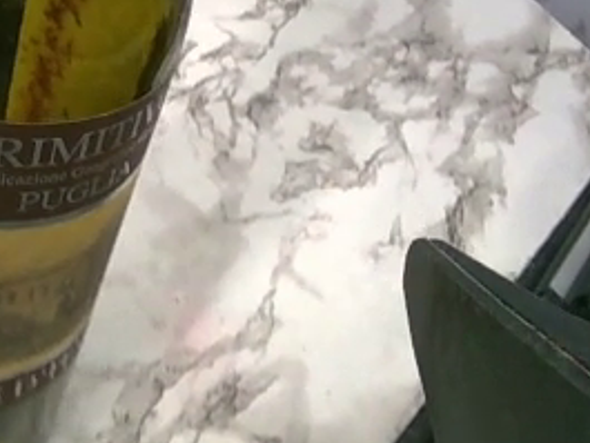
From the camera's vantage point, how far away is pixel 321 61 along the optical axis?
0.507 m

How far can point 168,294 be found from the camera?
1.228ft

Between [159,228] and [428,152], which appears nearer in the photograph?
[159,228]

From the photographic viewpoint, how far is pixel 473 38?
1.954 ft

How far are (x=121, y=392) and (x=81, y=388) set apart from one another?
0.016m

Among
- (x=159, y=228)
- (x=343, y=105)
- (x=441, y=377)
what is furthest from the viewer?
(x=343, y=105)

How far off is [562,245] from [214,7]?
24.0 cm

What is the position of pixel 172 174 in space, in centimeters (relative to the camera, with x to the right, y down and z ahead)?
(-5.8, -2.2, 41.0)

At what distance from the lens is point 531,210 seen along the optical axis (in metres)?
0.526

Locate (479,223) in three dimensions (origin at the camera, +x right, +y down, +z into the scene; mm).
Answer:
(100, 0, 498)

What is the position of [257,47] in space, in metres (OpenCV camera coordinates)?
(-0.022, -0.098, 0.486)

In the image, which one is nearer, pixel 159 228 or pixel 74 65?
pixel 74 65

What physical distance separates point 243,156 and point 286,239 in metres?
0.048

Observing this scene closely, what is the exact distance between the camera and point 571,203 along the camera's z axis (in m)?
0.547

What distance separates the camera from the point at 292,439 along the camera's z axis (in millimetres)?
369

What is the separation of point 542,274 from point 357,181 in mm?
117

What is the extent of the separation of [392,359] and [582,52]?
13.57 inches

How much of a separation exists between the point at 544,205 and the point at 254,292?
21.6cm

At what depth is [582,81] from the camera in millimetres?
633

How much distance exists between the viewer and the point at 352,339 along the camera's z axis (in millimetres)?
412

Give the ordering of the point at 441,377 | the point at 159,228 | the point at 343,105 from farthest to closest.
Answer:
1. the point at 343,105
2. the point at 159,228
3. the point at 441,377

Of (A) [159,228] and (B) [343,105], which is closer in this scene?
(A) [159,228]

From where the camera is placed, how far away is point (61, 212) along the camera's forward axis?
6.80 inches
